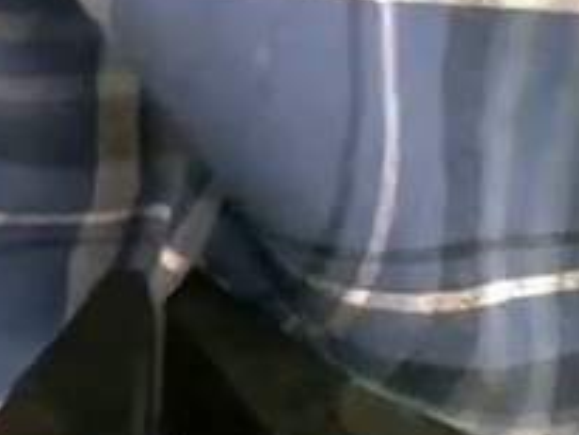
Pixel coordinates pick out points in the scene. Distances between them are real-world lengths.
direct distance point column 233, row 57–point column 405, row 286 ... 3 centimetres
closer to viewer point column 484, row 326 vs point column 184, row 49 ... point column 184, row 49
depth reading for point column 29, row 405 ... 7 centimetres
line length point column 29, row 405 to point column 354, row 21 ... 4 centimetres
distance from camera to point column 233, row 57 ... 8 centimetres
